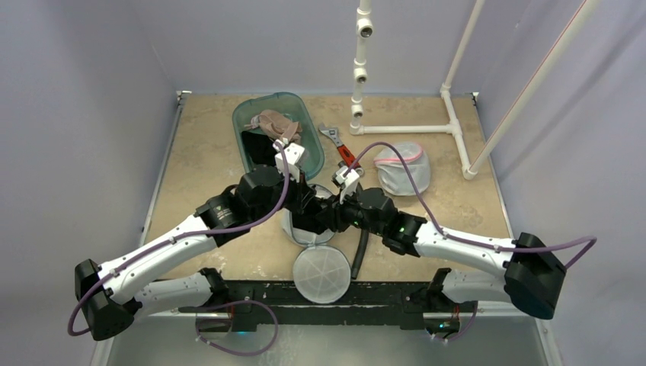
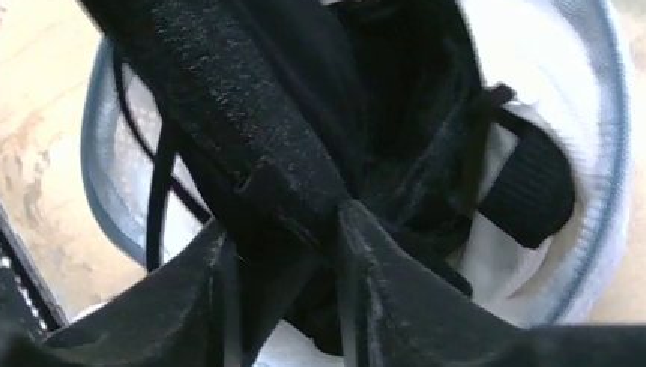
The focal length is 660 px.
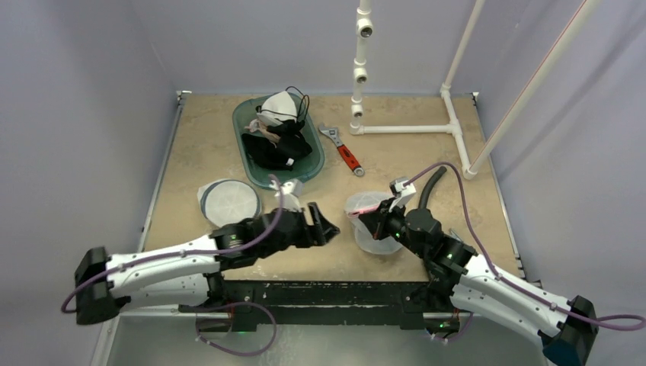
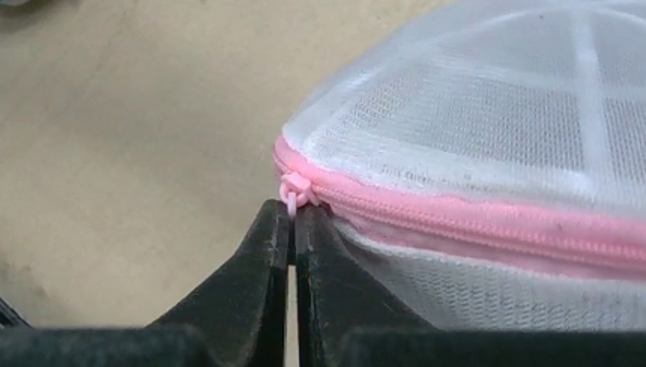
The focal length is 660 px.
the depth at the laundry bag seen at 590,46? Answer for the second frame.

14.4 cm.

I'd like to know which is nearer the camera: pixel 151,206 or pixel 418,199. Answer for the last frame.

Pixel 418,199.

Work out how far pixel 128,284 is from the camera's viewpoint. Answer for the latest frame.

34.2 cm.

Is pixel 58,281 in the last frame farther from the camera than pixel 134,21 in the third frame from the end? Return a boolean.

True

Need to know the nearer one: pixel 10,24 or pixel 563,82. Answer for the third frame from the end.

Pixel 563,82.

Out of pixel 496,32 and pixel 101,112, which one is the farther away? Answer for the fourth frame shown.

Pixel 101,112.

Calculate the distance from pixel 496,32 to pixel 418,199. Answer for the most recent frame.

6.6 cm.

